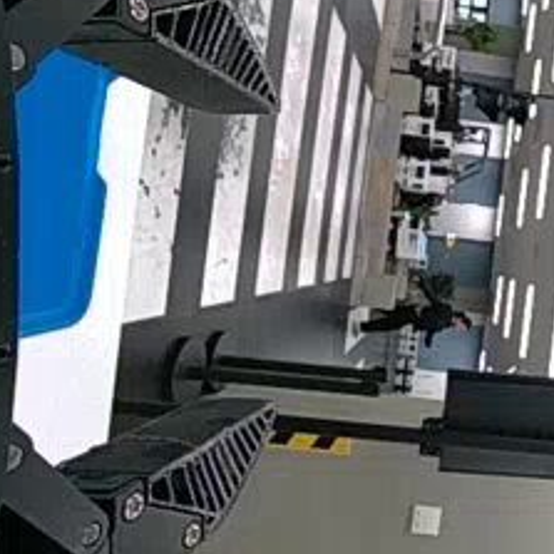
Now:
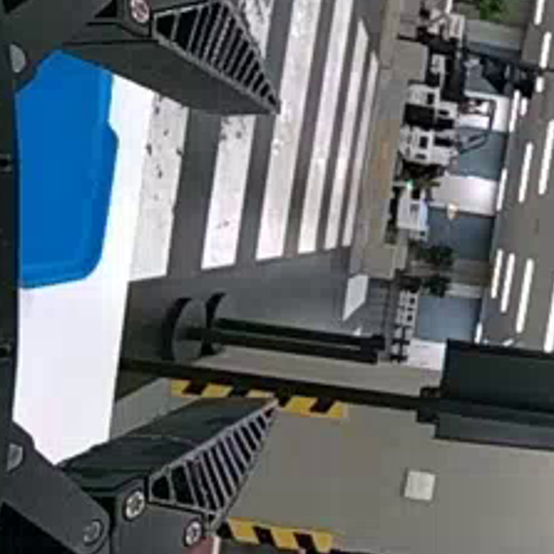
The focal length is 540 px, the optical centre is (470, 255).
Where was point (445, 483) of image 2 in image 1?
[453, 516]
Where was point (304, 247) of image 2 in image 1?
[303, 280]
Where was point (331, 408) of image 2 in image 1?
[334, 444]
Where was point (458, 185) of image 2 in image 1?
[456, 213]
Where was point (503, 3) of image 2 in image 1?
[493, 34]
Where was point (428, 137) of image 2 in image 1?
[425, 167]
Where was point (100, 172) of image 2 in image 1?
[89, 219]
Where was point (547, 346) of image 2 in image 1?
[551, 372]
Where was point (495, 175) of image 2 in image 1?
[493, 201]
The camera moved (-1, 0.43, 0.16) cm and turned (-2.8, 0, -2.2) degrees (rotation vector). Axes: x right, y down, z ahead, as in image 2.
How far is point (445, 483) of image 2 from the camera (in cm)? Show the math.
Same point in image 1: (453, 516)
Lens distortion: small
With the camera's turn undone = (453, 516) rotated by (2.8, 0, 2.2) degrees = (444, 483)
Shift in x = 444 − 445 = -1 px, too small to triangulate
Depth by eye ≈ 236.3 cm
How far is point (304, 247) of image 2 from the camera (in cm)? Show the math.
Same point in image 1: (303, 280)
Lens distortion: small
With the camera's turn undone = (303, 280) rotated by (2.8, 0, 2.2) degrees = (303, 247)
Shift in x = 303 − 304 = -1 px, too small to triangulate
Depth by eye ≈ 418.0 cm
